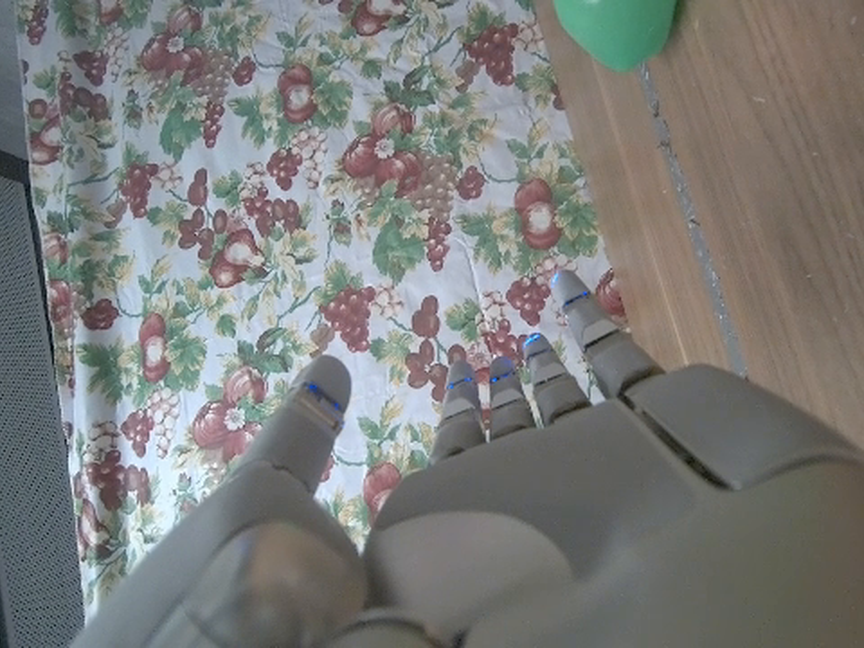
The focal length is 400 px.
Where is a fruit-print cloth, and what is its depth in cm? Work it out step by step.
Pixel: (310, 191)
Edges: (49, 307), (597, 236)
Apparent span = √((597 − 49)² + (307 − 236)²) = 553 px
Physical span ≈ 84.3 cm
Depth = focal length × physical span / apparent span = 400 × 84.3 / 553 = 61.0 cm
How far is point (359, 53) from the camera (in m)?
0.631
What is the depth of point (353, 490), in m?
0.545
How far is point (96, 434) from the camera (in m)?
0.586
